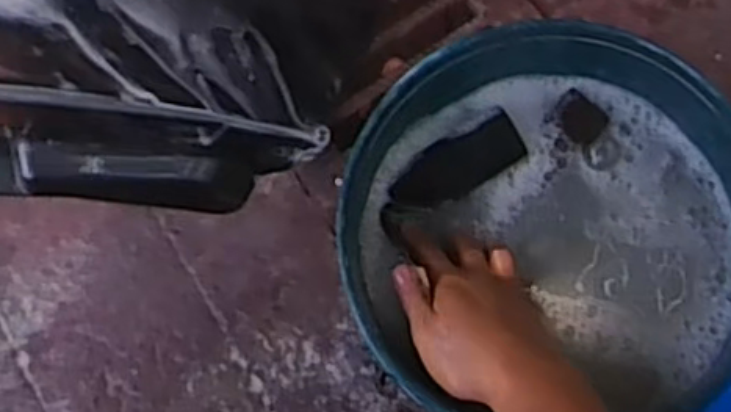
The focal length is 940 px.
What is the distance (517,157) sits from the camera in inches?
28.75

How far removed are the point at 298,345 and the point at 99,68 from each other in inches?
24.27

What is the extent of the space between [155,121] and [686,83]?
0.396 m

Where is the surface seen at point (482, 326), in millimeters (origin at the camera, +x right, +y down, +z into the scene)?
(77, 79, 609)

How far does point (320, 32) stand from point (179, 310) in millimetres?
651

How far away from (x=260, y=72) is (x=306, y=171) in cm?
59.7

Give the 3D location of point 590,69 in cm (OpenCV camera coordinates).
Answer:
(17.8, -10.7, 73.0)

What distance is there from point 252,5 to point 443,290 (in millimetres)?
303

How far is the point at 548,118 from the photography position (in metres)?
0.743

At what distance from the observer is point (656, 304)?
677 millimetres

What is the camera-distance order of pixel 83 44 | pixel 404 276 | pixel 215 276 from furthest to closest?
pixel 215 276, pixel 404 276, pixel 83 44

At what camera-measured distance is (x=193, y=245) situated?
1.037 meters

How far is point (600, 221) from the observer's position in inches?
27.96

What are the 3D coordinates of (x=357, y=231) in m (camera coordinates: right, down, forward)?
(-0.006, 0.018, 0.689)

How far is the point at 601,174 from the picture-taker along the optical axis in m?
0.724

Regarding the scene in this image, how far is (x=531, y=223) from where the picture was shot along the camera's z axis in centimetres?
71.8

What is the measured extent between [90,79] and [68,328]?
0.679 metres

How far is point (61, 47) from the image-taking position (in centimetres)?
38.2

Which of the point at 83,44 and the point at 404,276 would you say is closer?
the point at 83,44

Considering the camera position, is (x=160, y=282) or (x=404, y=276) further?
(x=160, y=282)

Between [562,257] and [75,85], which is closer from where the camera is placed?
[75,85]

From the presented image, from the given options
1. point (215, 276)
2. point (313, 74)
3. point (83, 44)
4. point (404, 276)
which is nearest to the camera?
point (83, 44)

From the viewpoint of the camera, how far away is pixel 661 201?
0.708 m
